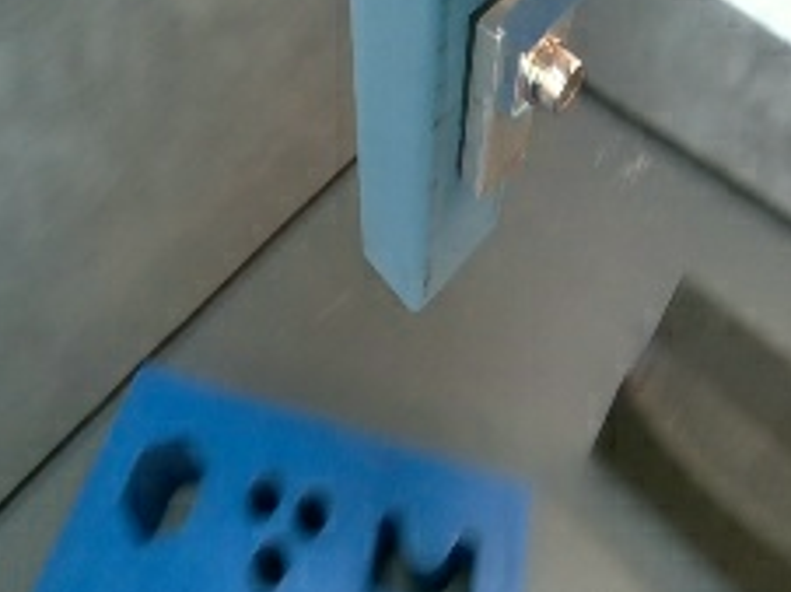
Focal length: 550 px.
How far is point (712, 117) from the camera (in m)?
0.45
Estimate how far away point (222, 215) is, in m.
0.40
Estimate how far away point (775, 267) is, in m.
0.41
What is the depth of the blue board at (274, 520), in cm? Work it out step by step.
Real size ≈ 23.2 cm
Edge pixels: (71, 520), (526, 520)
Size in pixels = 526 − 71 = 455 px
Depth = focal length × real size ÷ size in pixels = 550 × 23.2 ÷ 455 = 28.0 cm
